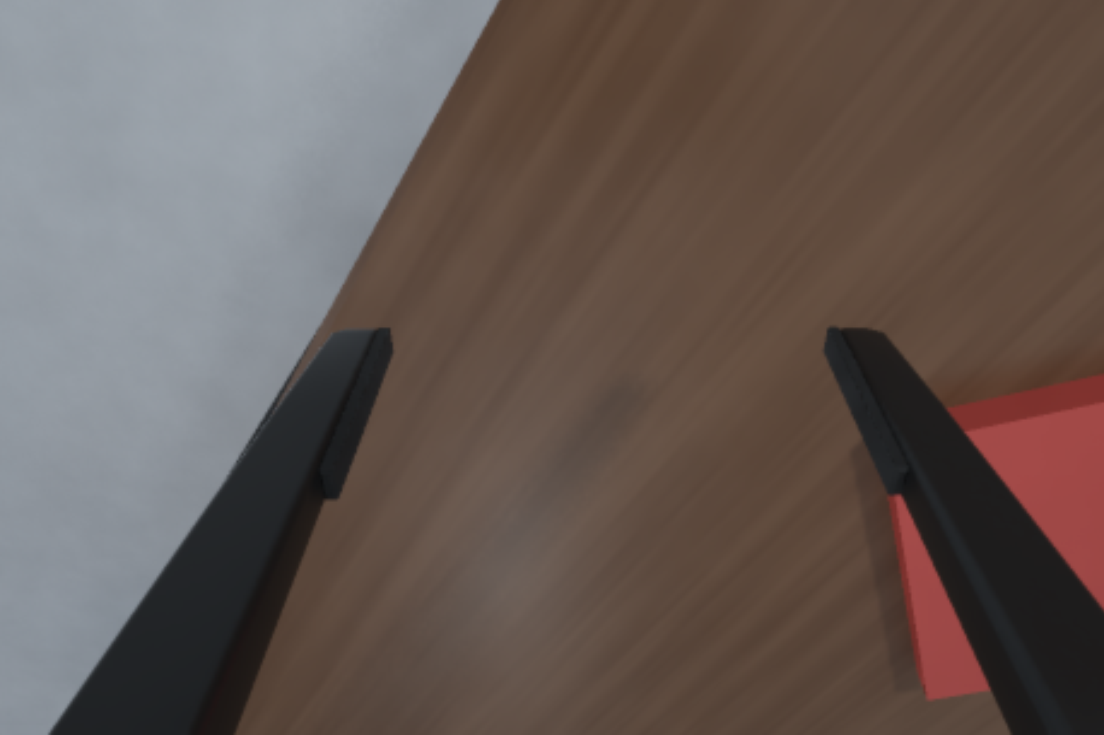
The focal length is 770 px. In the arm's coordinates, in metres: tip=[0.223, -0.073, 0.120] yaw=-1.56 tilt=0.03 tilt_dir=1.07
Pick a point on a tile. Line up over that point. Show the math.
Tile: pixel (1102, 507)
Spot straight below the gripper: (611, 207)
Error right in the image ≈ 0.113 m
Error up in the image ≈ -0.068 m
Image right, in the arm's axes = (cos(yaw), sin(yaw)) = (cos(-1.56), sin(-1.56)) = (0.011, -1.000)
Image up, in the arm's axes = (-sin(yaw), cos(yaw)) = (1.000, 0.011)
Move = error right × image right + error up × image up = 0.113 × (0.011, -1.000) + (-0.068) × (1.000, 0.011) = (-0.067, -0.114) m
New position = tip + move = (0.223, -0.073) + (-0.067, -0.114) = (0.156, -0.187) m
Length of the move = √((-0.067)² + (-0.114)²) = 0.132 m
Already lined up (within 0.02 m)? 0.132 ≥ 0.02, so no
